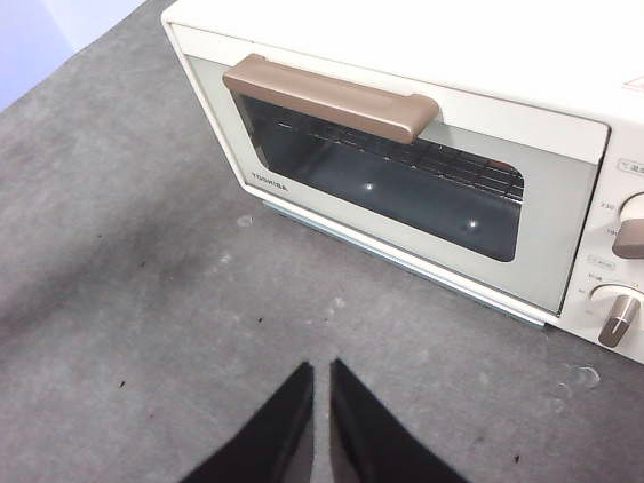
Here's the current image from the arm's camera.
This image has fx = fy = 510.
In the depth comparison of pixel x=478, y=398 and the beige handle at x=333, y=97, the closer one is the beige handle at x=333, y=97.
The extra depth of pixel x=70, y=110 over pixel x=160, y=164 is 10.8 cm.
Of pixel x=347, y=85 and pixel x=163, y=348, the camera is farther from pixel x=163, y=348.
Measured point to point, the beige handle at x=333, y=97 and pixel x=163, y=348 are 26.3 cm apart.
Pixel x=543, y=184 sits 26.7 cm from the camera.
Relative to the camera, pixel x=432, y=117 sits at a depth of 26.9 cm.
